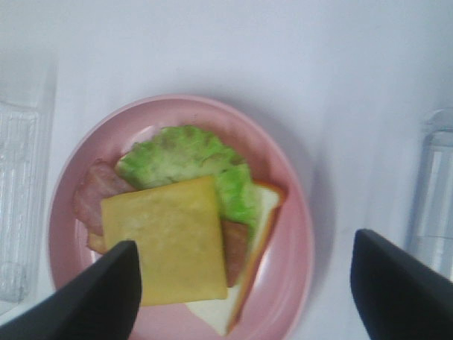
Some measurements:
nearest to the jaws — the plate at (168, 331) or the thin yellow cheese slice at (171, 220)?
thin yellow cheese slice
